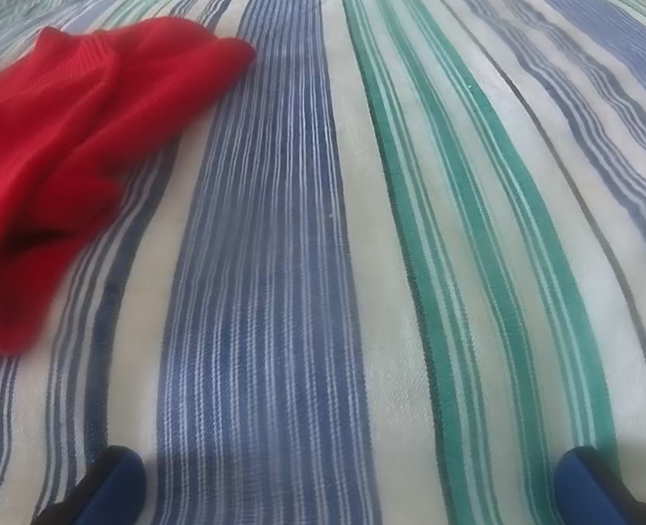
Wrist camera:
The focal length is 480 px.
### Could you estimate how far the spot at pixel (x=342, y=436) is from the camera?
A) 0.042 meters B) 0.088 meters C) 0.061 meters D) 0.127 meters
B

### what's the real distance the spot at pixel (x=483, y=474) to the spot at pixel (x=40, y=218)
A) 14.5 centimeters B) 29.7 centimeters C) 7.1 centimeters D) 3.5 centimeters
A

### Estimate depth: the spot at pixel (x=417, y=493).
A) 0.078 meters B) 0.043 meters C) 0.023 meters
A

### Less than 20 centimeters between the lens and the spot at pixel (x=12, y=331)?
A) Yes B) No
A

